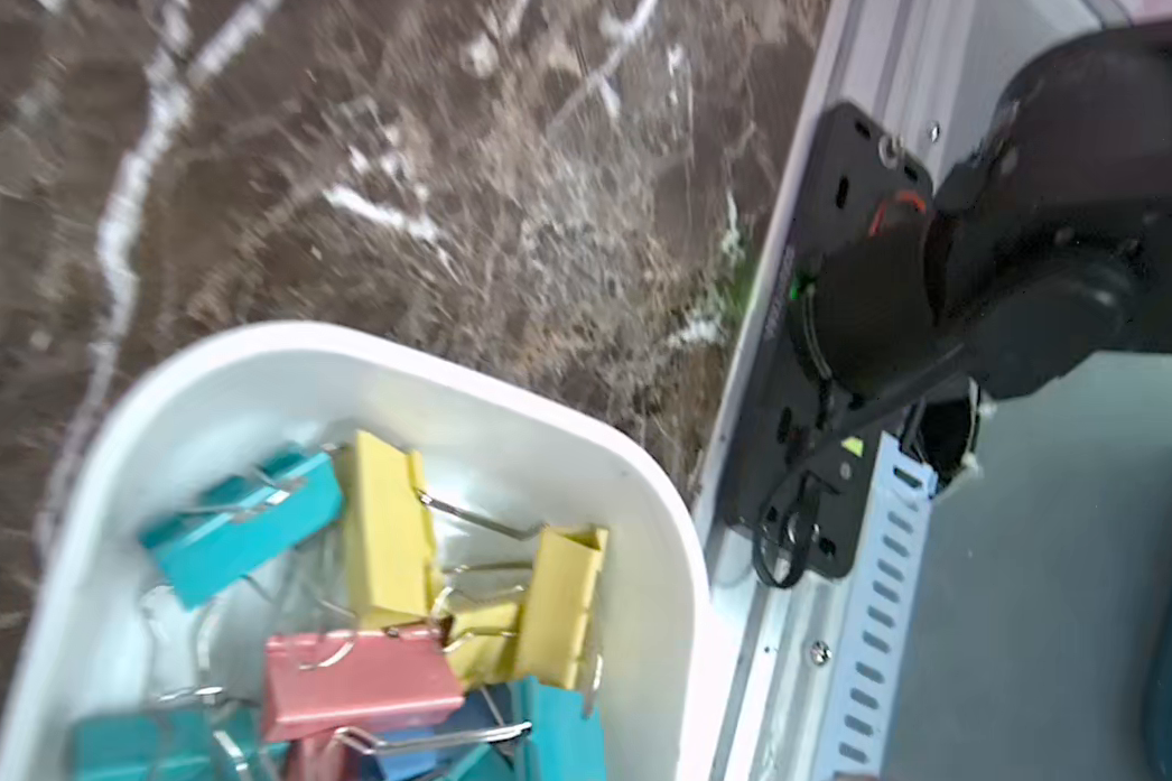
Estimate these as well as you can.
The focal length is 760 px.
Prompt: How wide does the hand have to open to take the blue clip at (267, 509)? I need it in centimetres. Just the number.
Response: 2.4

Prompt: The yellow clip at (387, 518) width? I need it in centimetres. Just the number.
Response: 2.6

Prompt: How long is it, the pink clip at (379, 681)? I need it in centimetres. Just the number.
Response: 4.9

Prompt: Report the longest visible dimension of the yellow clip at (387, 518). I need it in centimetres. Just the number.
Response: 5.0

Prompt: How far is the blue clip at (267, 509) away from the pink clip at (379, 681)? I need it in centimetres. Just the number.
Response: 5.3

